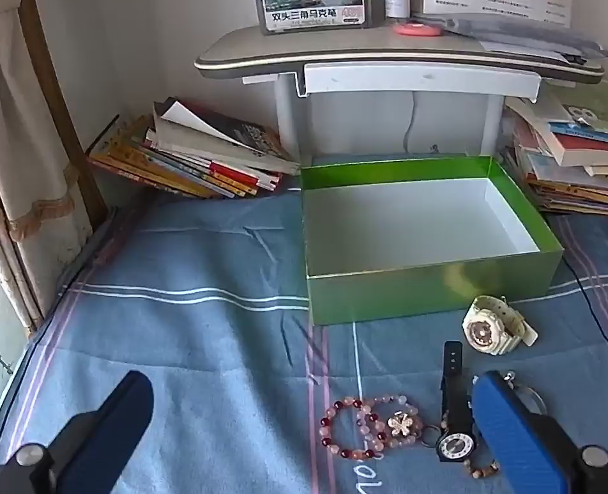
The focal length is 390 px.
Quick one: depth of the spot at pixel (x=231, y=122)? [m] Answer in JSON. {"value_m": 0.623}
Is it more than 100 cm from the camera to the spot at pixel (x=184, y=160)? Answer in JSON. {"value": false}
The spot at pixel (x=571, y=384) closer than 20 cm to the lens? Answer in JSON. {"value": false}
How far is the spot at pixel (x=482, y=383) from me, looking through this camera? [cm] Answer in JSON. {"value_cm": 9.9}
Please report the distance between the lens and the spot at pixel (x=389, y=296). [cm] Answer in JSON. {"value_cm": 37.2}
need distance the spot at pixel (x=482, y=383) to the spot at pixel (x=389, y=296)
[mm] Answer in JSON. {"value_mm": 275}
